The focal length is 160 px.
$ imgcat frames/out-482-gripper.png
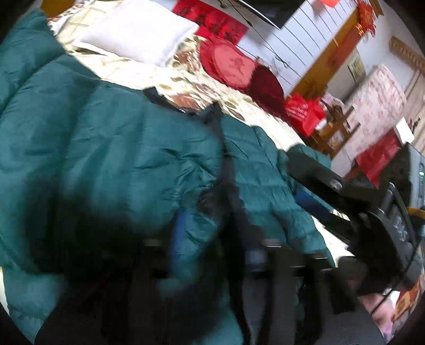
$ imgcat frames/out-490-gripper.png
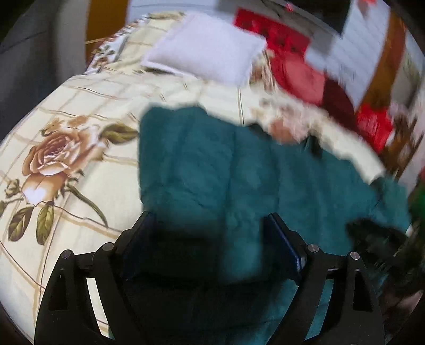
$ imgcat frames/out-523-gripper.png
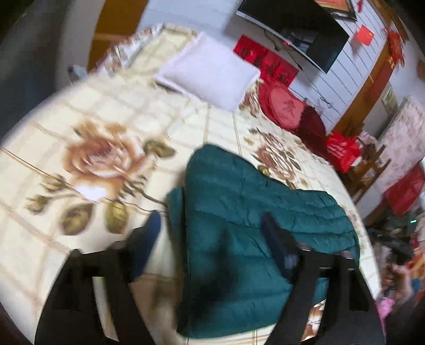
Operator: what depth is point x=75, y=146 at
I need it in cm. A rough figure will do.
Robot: Its depth is about 23 centimeters.
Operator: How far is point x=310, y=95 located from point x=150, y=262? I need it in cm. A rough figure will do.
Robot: Looks like 139 centimeters.
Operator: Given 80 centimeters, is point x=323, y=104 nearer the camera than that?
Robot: No
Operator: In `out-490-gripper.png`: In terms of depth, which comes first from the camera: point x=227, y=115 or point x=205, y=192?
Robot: Should be point x=205, y=192.
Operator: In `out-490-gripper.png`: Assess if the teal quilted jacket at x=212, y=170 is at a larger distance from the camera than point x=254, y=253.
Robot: Yes
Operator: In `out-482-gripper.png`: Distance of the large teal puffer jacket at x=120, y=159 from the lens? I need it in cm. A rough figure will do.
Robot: The large teal puffer jacket at x=120, y=159 sits about 14 centimeters away.
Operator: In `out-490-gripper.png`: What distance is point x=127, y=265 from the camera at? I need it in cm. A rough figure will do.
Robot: Maybe 6 centimeters.
